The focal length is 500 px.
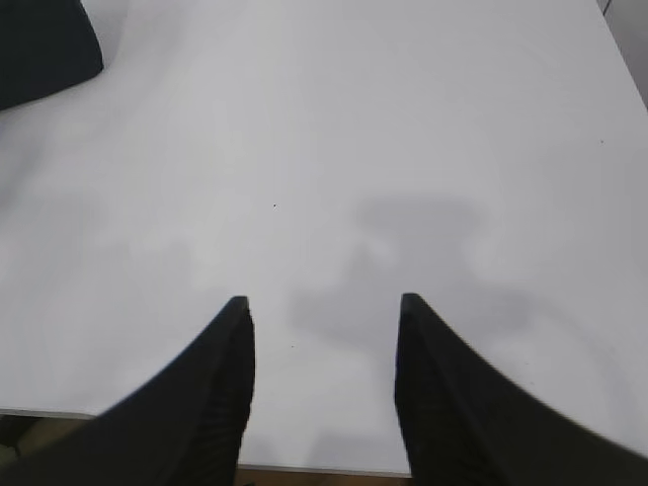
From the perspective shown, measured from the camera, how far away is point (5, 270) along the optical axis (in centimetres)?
38.7

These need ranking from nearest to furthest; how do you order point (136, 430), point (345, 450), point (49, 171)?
point (136, 430)
point (345, 450)
point (49, 171)

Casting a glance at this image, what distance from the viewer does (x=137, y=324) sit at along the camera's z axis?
35.8 cm

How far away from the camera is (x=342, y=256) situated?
0.388 meters

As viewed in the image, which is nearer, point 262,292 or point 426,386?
point 426,386

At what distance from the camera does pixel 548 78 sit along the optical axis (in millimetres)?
506

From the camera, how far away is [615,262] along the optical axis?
1.247 ft

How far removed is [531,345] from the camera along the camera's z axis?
34.3 centimetres

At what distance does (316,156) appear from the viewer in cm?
45.1

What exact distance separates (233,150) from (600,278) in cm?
32.1

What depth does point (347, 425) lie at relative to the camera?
0.315 meters

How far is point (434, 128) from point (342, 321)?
0.216 meters

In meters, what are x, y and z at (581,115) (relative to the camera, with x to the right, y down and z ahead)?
(0.241, -0.103, 0.474)

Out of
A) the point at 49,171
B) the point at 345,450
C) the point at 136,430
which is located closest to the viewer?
the point at 136,430

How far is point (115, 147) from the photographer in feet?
1.517

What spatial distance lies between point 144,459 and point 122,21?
2.037ft

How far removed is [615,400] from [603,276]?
0.093 metres

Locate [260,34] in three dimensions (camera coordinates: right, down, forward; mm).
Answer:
(-74, -213, 560)

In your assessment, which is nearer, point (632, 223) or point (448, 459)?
point (448, 459)

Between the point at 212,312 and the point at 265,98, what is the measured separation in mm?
235

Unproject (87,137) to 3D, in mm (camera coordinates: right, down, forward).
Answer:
(-225, -82, 471)

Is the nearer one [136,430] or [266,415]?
[136,430]

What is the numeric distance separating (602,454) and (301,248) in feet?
1.104
